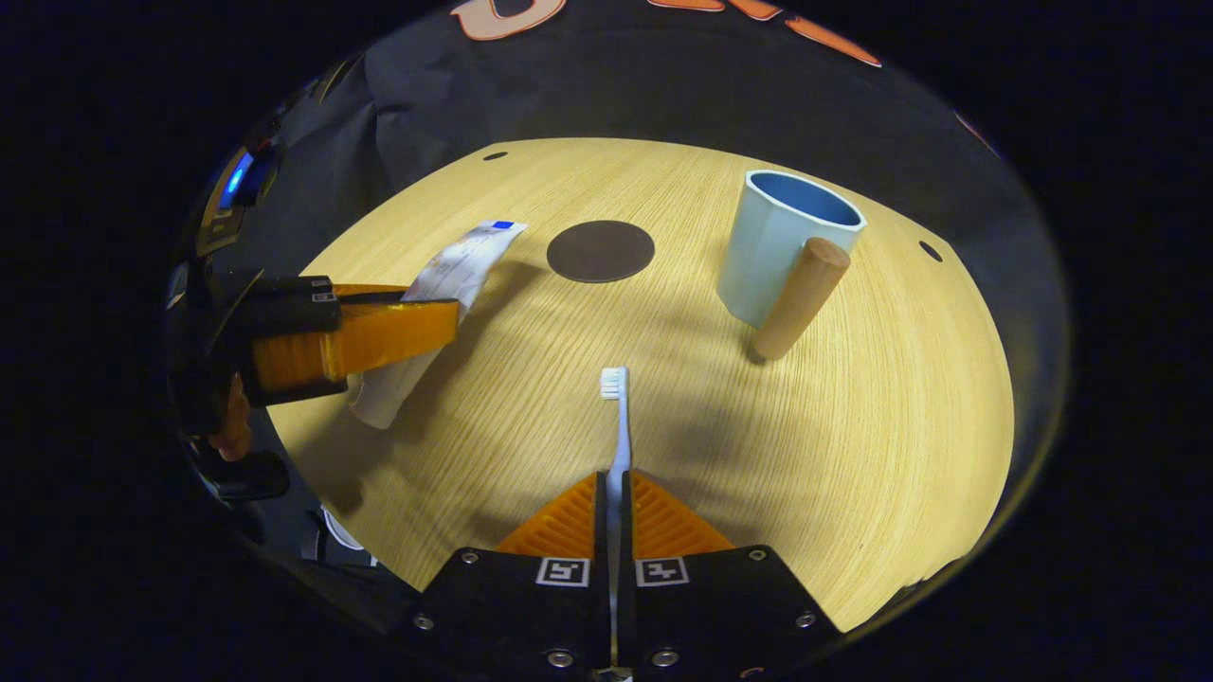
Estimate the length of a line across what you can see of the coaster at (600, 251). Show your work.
True span ≈ 9.2 cm
Edges: (546, 255), (654, 248)
Apparent span = sqrt((654 - 546)^2 + (255 - 248)^2) = 108 px
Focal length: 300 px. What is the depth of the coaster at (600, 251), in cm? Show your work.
Distance = focal length * true span / apparent span = 300 * 9.2 / 108 = 25.6 cm
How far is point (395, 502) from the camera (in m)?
0.13
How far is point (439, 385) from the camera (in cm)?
17.9
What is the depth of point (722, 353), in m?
0.18
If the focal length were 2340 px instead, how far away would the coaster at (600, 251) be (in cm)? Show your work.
Distance = focal length * true span / apparent span = 2340 * 9.2 / 108 = 199.3 cm
